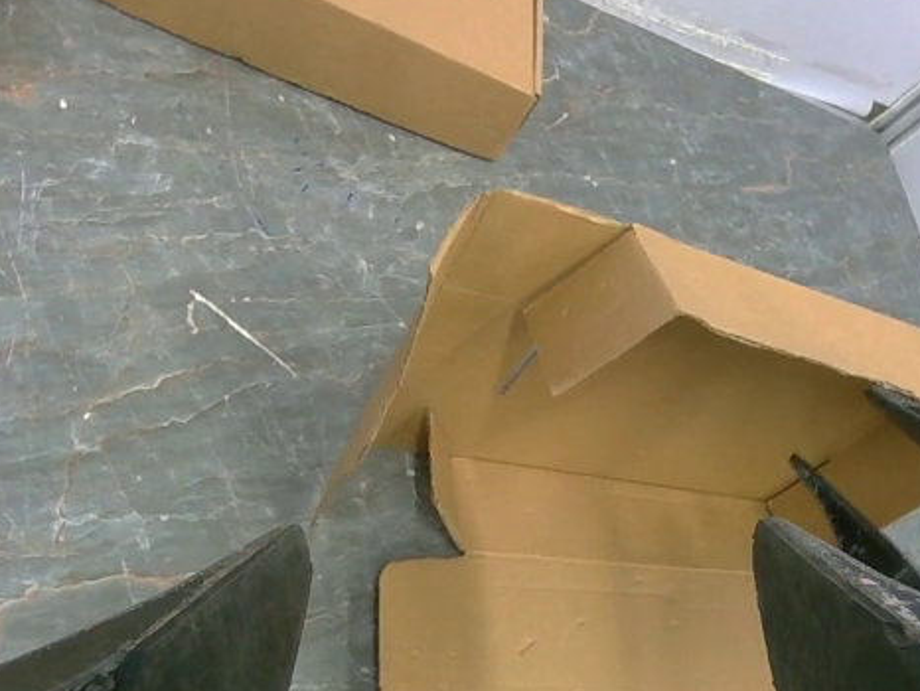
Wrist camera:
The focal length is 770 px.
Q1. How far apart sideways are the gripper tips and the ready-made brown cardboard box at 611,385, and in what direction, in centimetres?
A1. 4.4 cm to the right

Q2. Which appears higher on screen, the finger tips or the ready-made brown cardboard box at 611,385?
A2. the ready-made brown cardboard box at 611,385

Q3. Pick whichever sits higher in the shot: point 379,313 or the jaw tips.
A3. point 379,313

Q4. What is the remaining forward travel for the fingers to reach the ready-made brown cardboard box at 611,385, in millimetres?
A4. 198 mm

